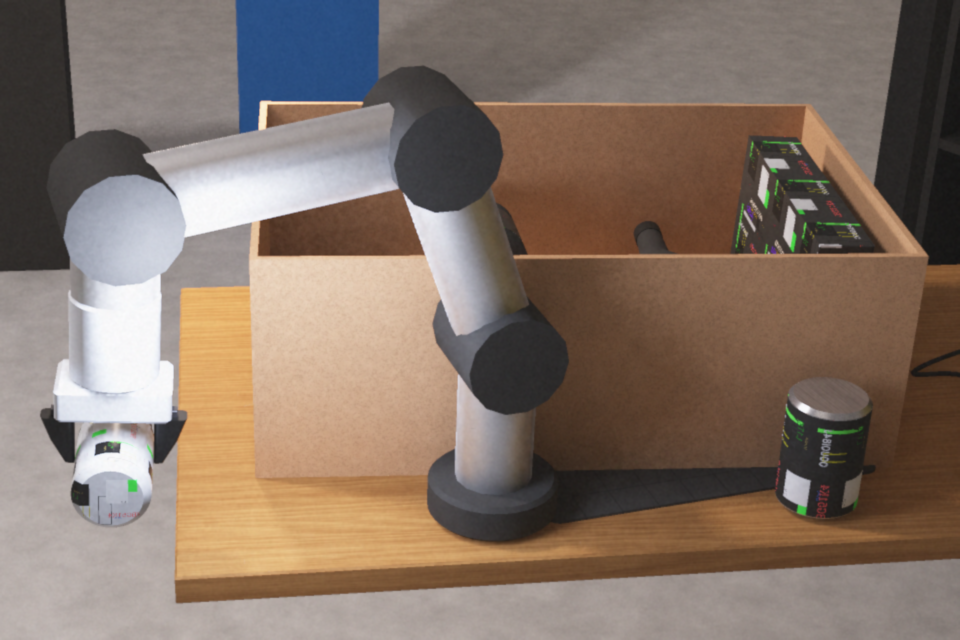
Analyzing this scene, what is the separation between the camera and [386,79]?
4.406ft

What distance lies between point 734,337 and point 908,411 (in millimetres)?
279

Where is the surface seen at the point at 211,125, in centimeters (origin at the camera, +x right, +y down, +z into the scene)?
(-68.6, -49.7, 433.2)

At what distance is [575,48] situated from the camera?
5.016 meters

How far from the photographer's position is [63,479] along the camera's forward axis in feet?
9.266

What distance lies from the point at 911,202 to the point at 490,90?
1746 mm

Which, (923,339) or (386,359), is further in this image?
(923,339)

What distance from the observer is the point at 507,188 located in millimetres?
1870

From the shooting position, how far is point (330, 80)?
12.827 feet

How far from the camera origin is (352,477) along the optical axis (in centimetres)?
155.8

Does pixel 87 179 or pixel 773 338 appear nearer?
pixel 87 179

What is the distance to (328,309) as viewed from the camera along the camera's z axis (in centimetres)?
148.0

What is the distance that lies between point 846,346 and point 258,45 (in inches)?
99.78

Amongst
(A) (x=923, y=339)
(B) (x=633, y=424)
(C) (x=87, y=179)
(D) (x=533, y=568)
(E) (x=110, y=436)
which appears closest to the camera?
(C) (x=87, y=179)

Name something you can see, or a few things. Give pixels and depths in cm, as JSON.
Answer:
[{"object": "can", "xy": [823, 448], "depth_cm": 148.1}]

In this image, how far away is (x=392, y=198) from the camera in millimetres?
1863

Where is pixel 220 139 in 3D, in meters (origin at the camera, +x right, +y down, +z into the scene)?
(-0.196, -0.136, 1.278)

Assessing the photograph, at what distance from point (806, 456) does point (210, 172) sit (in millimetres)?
588
